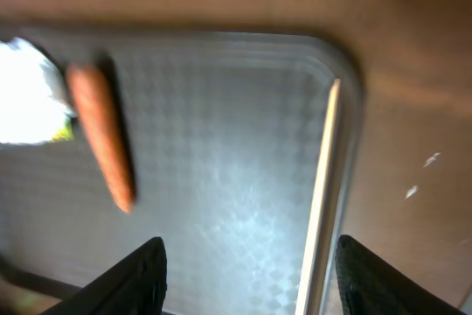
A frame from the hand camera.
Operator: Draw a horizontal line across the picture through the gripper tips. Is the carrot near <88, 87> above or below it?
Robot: Above
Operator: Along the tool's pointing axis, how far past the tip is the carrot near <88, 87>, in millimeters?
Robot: 156 millimeters
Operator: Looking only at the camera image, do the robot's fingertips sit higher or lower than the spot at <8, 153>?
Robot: Lower
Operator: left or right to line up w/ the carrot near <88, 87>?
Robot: Left
